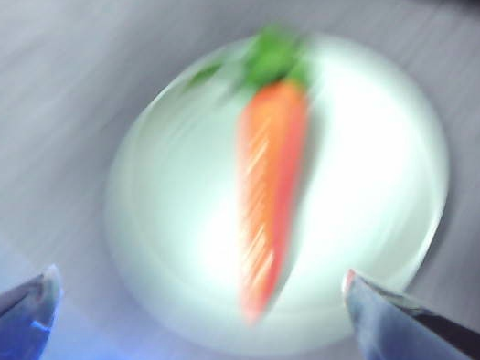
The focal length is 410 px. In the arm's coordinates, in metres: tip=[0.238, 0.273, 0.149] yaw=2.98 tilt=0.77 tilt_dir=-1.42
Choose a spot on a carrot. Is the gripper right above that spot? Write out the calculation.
Carrot: at (271, 189)
Spot straight below the gripper: (263, 317)
Error right in the picture ≈ 0.012 m
Error up in the picture ≈ 0.069 m
Picture right, in the arm's axes = (cos(yaw), sin(yaw)) = (cos(2.98), sin(2.98)) = (-0.987, 0.161)
Picture up, in the arm's axes = (-sin(yaw), cos(yaw)) = (-0.161, -0.987)
Move = error right · picture right + error up · picture up = 0.012 · (-0.987, 0.161) + 0.069 · (-0.161, -0.987) = (-0.023, -0.066) m
Goal = tip + move = (0.238, 0.273) + (-0.023, -0.066) = (0.215, 0.207) m
Length of the move = √((-0.023)² + (-0.066)²) = 0.070 m
Lined up (within 0.02 m)? 0.070 ≥ 0.02, so no
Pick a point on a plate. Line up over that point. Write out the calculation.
Plate: at (371, 166)
Spot straight below the gripper: (263, 317)
Error right in the picture ≈ 0.071 m
Error up in the picture ≈ 0.089 m
Picture right, in the arm's axes = (cos(yaw), sin(yaw)) = (cos(2.98), sin(2.98)) = (-0.987, 0.161)
Picture up, in the arm's axes = (-sin(yaw), cos(yaw)) = (-0.161, -0.987)
Move = error right · picture right + error up · picture up = 0.071 · (-0.987, 0.161) + 0.089 · (-0.161, -0.987) = (-0.084, -0.076) m
Goal = tip + move = (0.238, 0.273) + (-0.084, -0.076) = (0.154, 0.197) m
Length of the move = √((-0.084)² + (-0.076)²) = 0.113 m
Already lined up (within 0.02 m)? 0.113 ≥ 0.02, so no
